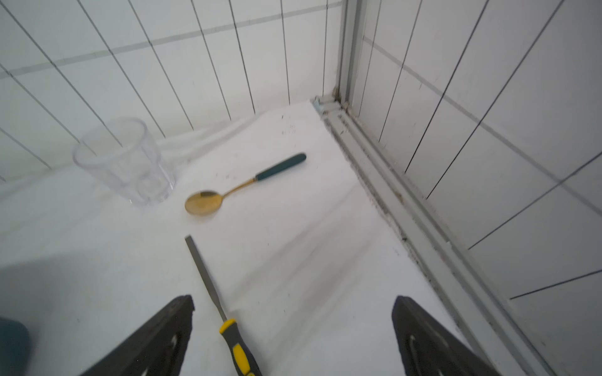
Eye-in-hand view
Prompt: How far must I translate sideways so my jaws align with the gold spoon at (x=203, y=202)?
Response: left by 12.5 centimetres

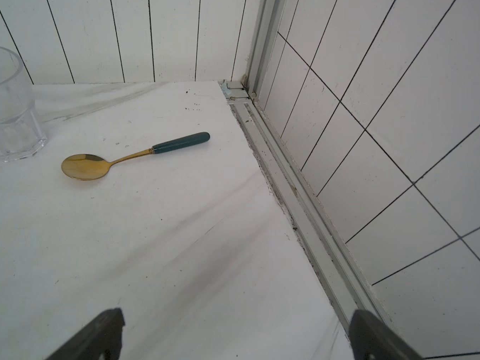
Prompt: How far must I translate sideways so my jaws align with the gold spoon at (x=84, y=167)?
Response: left by 18.5 centimetres

